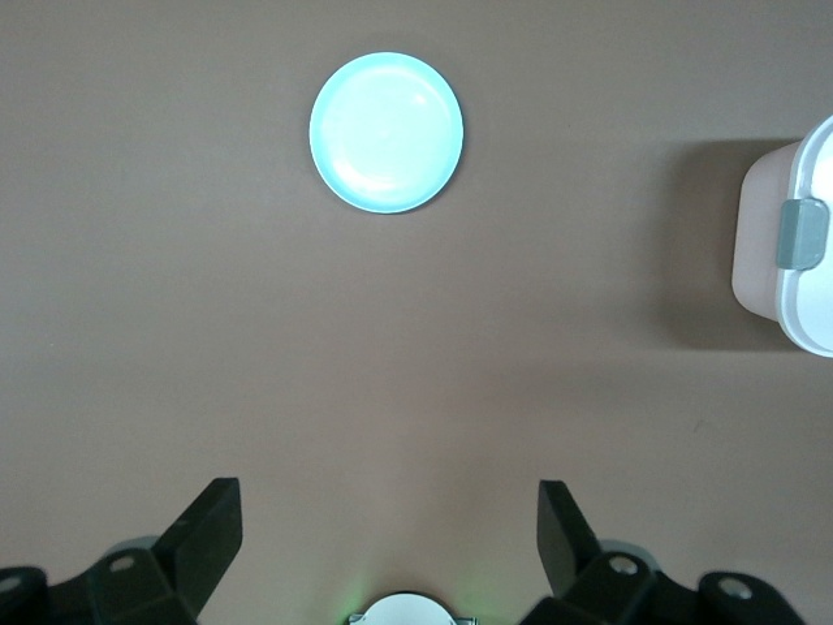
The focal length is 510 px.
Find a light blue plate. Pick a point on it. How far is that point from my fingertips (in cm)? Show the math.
Where the fingertips would meet: pixel (389, 508), depth ≈ 16.4 cm
Light blue plate: pixel (385, 123), depth ≈ 61.2 cm
Forward = object depth - fingertip depth = 61.2 - 16.4 = 44.8 cm
Right of the fingertips ≈ -3.2 cm
Down from the fingertips ≈ -29.9 cm
Total distance = √(forward² + right² + down²) = √(44.8² + (-3.2)² + (-29.9)²) = 54.0 cm
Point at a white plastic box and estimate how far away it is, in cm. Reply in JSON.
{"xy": [782, 274], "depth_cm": 48.3}
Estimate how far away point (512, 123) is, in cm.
61.1
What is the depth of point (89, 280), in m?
0.673
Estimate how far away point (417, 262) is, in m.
0.646
